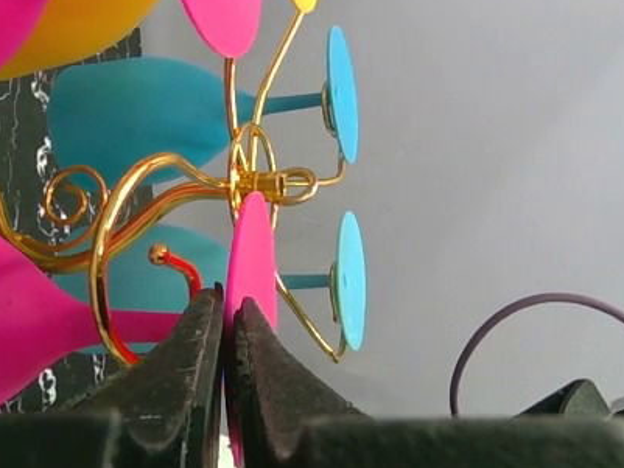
Prompt: From the camera's point of view, is the spot at (382, 157) or the spot at (25, 359) farther away?
Response: spot at (382, 157)

Prompt: The spot at (438, 132) is how far from the spot at (452, 98) in inches? Just the number.
Response: 1.8

Prompt: Estimate the camera's range to the spot at (453, 232). Use inches. Just the number.
Response: 31.7

Prompt: Taking 61 inches as the threshold, is the spot at (388, 73) beyond it from the camera? Answer yes or no.
Response: No.

Prompt: Depth of the spot at (329, 202) from the viewer in inches? Just the number.
Response: 33.0

Prompt: Checking: how far is the spot at (452, 98) from my camera right now in inches? Just the number.
Response: 30.7

